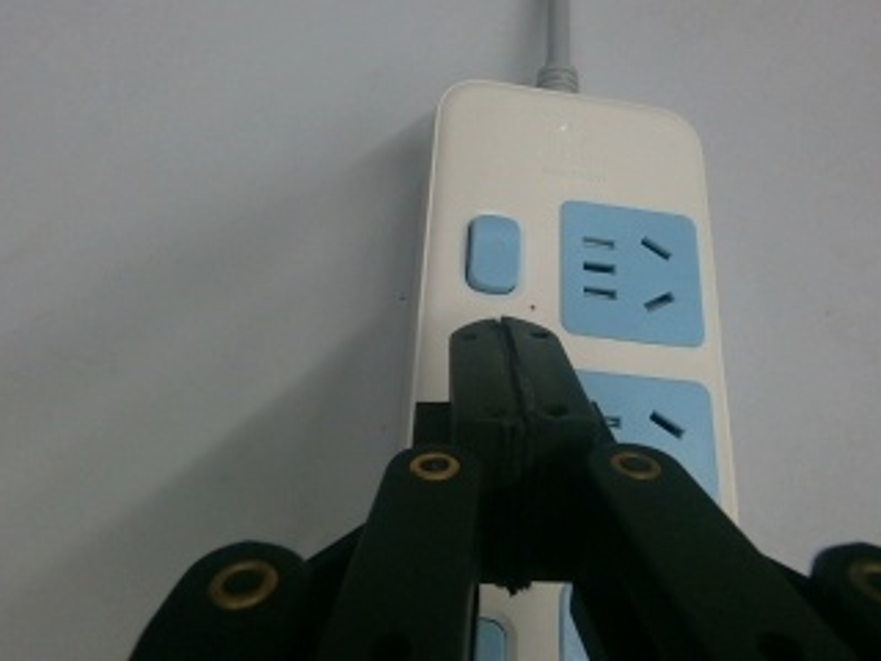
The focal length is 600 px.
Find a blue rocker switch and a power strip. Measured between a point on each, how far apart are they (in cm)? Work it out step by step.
Blue rocker switch: at (494, 229), depth ≈ 13.8 cm
Power strip: at (565, 240), depth ≈ 14.3 cm
Difference in the image plane ≈ 1.8 cm
Depth difference = 14.3 − 13.8 = 0.5 cm
Straight-line distance = √(difference in the image plane² + depth difference²) = √(1.8² + 0.5²) = 1.9 cm
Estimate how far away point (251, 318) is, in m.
0.155
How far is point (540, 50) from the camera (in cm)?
19.5
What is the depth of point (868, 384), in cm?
17.5
